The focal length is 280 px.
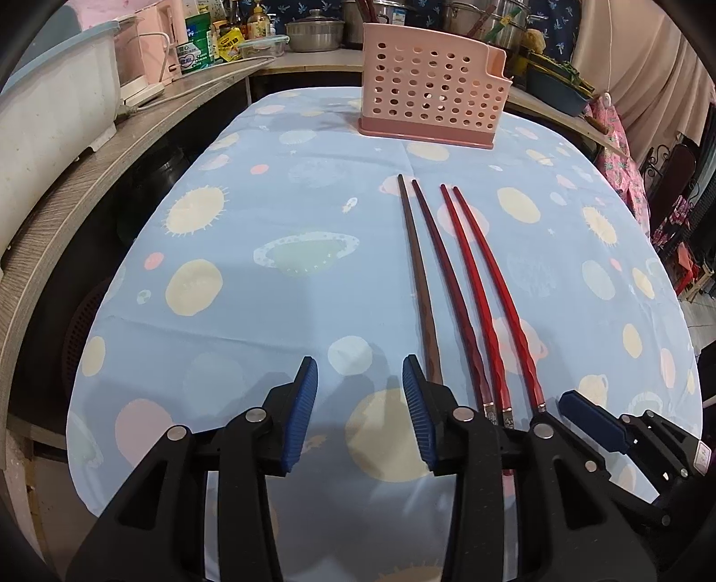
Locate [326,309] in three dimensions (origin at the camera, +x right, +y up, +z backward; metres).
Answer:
(-0.020, -0.011, -0.167)

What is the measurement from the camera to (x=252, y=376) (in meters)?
0.14

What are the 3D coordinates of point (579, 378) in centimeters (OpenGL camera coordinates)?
(15.7, -6.2, -14.1)

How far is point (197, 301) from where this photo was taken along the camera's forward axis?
0.539 feet

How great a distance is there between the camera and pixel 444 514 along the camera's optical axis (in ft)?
0.33

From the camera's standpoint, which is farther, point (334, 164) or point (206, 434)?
point (334, 164)

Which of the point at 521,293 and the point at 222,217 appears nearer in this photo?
the point at 521,293

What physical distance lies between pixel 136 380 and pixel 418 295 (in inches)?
7.76

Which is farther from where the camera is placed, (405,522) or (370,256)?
(370,256)

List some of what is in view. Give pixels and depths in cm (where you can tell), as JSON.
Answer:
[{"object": "wooden counter", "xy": [90, 178]}, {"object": "brown chopstick", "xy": [418, 278], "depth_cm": 18.0}, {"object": "pink perforated utensil holder", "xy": [431, 104], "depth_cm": 26.2}, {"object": "blue planet-print tablecloth", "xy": [267, 314], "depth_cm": 16.2}]

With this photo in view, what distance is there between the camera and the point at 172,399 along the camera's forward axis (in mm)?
127

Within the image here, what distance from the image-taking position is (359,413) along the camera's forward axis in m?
0.13

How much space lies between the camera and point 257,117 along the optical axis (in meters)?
0.34

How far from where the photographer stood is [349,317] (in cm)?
16.4

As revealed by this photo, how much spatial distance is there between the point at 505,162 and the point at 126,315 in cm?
42.7

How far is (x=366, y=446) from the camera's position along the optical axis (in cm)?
12.4

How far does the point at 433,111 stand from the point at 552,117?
51.3 cm

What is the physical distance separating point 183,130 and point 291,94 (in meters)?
0.22
